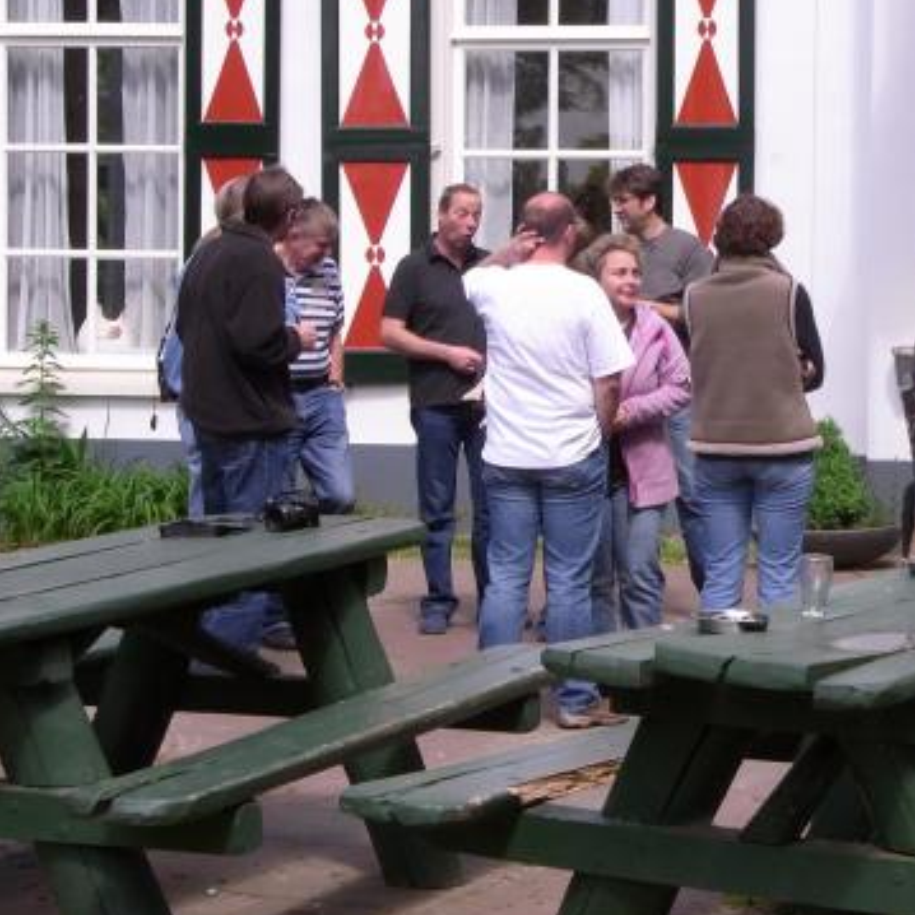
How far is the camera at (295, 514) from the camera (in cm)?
624.2
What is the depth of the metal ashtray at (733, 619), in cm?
482.8
